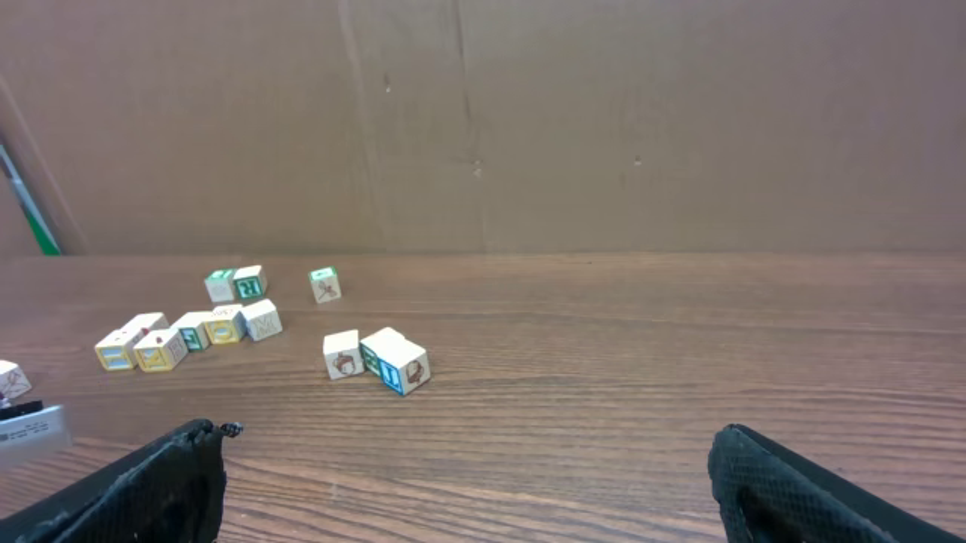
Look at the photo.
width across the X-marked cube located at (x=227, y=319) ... 3.8 centimeters
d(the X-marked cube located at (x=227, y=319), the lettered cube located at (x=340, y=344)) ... 15.5 centimeters
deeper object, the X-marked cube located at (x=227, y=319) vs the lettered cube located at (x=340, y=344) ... The X-marked cube
